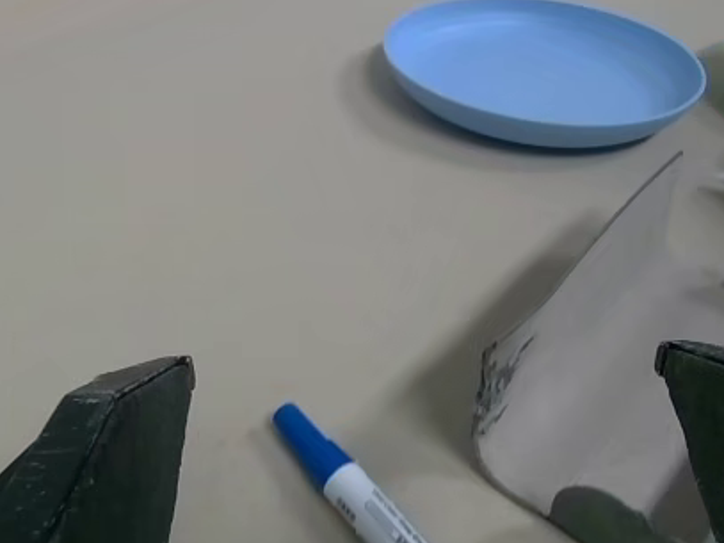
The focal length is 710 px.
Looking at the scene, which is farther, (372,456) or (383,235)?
(383,235)

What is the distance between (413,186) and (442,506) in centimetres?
17.0

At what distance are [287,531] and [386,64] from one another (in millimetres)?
313

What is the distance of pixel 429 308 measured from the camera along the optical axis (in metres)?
0.27

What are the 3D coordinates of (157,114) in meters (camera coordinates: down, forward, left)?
(-0.081, 0.367, 0.106)

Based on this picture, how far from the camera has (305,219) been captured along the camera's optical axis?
1.002 ft

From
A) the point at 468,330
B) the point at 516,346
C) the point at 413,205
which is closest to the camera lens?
the point at 516,346

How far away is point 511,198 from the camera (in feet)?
1.08

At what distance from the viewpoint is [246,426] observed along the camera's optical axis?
219 mm

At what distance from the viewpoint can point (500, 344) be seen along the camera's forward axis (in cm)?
18.8

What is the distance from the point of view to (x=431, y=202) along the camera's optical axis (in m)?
0.32

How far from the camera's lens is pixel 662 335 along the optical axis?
0.26 meters

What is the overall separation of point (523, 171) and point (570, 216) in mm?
40

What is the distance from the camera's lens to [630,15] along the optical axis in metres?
0.53

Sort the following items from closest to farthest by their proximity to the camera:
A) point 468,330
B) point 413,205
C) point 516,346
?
point 516,346 < point 468,330 < point 413,205

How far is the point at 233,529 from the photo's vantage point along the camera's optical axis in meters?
0.19

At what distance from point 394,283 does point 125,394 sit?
0.662 ft

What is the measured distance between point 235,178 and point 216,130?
46 mm

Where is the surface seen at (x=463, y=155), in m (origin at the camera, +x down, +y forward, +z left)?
(-0.058, 0.358, -0.051)

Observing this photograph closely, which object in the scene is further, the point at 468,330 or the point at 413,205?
the point at 413,205

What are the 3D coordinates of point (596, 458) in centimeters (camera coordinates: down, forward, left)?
(5.7, 21.3, -7.2)

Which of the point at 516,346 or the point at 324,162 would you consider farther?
the point at 324,162

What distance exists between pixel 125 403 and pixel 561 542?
15.5 centimetres
